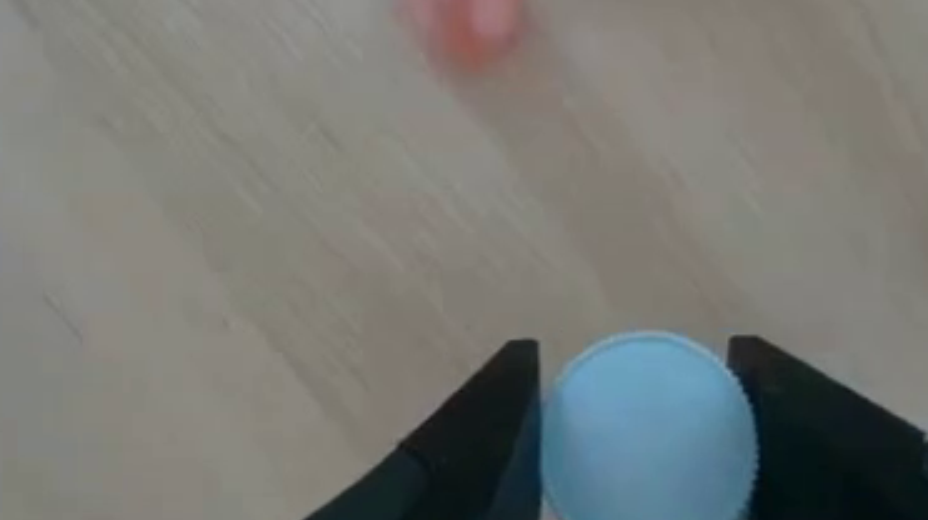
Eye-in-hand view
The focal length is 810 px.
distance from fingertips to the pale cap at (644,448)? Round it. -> 2 cm from the fingertips.
